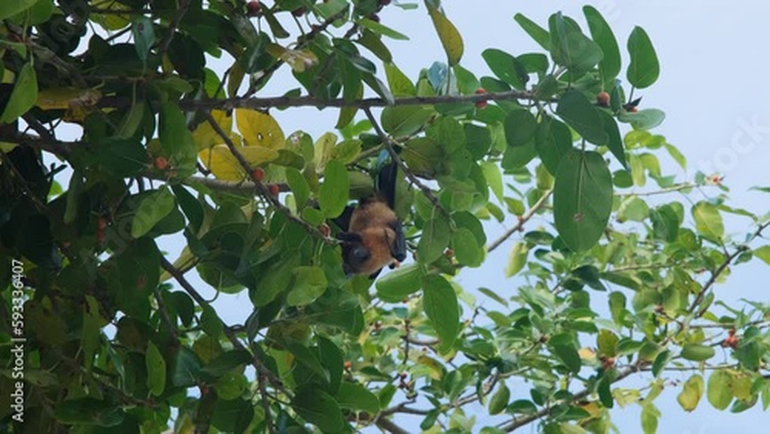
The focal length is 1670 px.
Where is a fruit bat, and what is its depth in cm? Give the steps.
Pixel: (373, 230)
Edges: (362, 273), (390, 163)
Span in pixels = √((390 − 362)² + (273 − 163)²) = 114 px
Real span ≈ 21.3 cm
Distance = focal length × real span / span in pixels = 1670 × 21.3 / 114 = 312.0 cm
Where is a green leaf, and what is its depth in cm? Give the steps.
Pixel: (582, 199)
Edges: (579, 250), (584, 151)
Span in pixels = √((584 − 579)² + (250 − 151)²) = 99 px
Real span ≈ 15.9 cm
Distance = focal length × real span / span in pixels = 1670 × 15.9 / 99 = 268.2 cm
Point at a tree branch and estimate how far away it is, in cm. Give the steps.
Pixel: (319, 100)
Edges: (100, 106), (535, 97)
Span in pixels = √((535 − 100)² + (106 − 97)²) = 435 px
Real span ≈ 72.4 cm
Distance = focal length × real span / span in pixels = 1670 × 72.4 / 435 = 277.9 cm
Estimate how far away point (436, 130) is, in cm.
292.0
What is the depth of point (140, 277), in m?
2.753
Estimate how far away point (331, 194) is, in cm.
271.8
